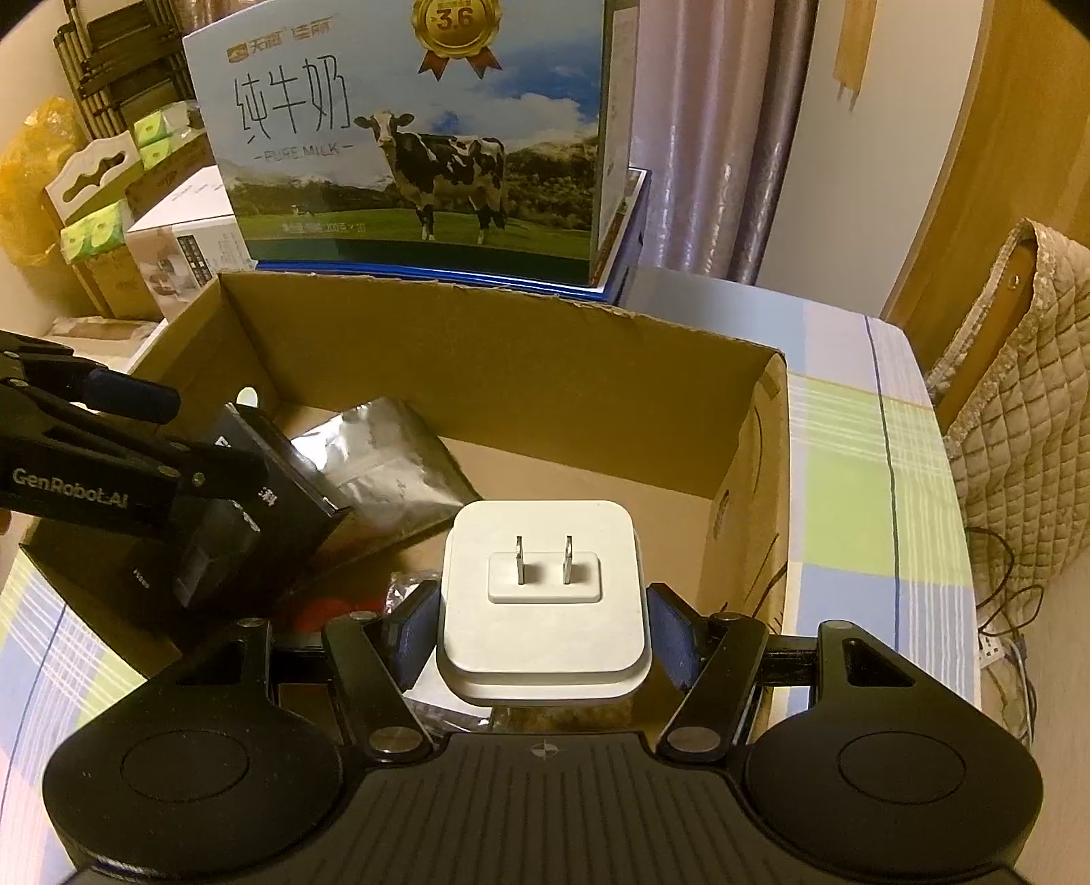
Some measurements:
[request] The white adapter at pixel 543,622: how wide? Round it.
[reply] Around 5 centimetres
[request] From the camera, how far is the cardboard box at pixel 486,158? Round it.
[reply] Around 23 centimetres
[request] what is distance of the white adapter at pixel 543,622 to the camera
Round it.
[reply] Around 12 centimetres
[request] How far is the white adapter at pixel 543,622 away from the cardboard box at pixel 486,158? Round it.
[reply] Around 23 centimetres
